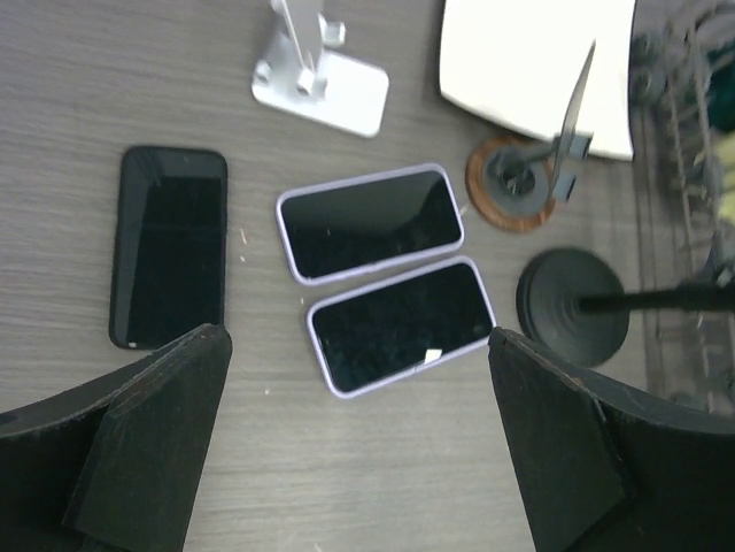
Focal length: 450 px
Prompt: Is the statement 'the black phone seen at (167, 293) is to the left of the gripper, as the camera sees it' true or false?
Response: True.

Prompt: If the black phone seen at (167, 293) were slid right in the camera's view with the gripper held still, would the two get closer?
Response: Yes.

